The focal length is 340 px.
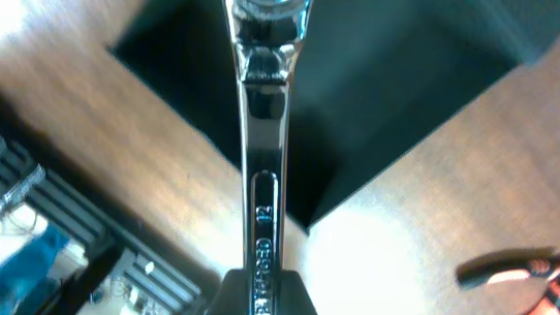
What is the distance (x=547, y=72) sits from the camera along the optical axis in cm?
28.6

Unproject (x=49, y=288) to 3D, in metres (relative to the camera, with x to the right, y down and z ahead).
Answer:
(-0.224, 0.127, 0.308)

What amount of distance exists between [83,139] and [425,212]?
1.159ft

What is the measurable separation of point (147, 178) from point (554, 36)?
0.345 metres

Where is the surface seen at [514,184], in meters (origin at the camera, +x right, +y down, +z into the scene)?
(0.218, 0.025, 0.322)

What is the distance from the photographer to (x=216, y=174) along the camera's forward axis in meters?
0.338

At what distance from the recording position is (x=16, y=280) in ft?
1.040

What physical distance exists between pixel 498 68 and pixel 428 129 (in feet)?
0.185

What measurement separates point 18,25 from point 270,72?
347mm

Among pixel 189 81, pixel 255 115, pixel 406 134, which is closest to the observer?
pixel 255 115

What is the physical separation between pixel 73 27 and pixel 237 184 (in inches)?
8.23

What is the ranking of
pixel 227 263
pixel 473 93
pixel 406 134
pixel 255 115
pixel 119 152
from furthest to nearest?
pixel 227 263 → pixel 119 152 → pixel 406 134 → pixel 473 93 → pixel 255 115

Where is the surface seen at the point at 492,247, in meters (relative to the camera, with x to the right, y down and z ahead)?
(0.214, 0.091, 0.347)

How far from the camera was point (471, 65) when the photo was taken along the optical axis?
262 millimetres

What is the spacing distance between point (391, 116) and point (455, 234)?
0.473 ft

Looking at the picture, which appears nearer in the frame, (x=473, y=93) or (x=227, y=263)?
(x=473, y=93)

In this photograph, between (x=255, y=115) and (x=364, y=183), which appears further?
(x=364, y=183)

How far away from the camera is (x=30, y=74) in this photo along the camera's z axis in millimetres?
313

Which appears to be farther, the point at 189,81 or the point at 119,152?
the point at 119,152

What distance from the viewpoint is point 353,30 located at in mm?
282

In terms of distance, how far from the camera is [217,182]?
0.341 m

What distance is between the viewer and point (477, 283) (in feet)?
1.164

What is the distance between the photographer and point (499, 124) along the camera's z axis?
303mm
